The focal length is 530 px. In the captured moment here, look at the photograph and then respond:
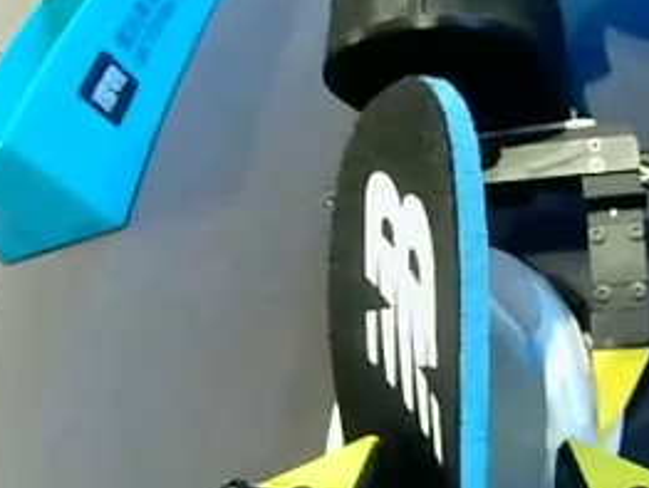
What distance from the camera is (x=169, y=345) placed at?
35.0 cm

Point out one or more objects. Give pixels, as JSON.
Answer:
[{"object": "insole", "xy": [407, 281]}]

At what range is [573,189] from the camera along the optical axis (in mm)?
161

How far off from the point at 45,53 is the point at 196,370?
0.604 meters

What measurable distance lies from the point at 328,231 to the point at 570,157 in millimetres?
178

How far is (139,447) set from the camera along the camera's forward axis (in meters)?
0.328

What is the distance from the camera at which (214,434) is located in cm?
29.7

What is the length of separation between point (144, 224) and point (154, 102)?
0.134 m

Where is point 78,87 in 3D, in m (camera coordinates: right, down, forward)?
(-0.224, -0.130, 0.410)

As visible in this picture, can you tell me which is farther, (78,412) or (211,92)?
(211,92)

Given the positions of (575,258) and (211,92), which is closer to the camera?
(575,258)

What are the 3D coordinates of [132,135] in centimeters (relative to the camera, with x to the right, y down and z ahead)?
(-18.6, -9.8, 46.5)

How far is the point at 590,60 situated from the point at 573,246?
125 millimetres

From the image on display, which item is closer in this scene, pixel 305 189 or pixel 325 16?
pixel 305 189

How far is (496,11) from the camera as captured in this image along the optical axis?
4.77 inches

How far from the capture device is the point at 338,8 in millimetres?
145

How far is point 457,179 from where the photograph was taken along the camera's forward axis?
8.9cm

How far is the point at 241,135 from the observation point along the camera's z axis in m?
0.410
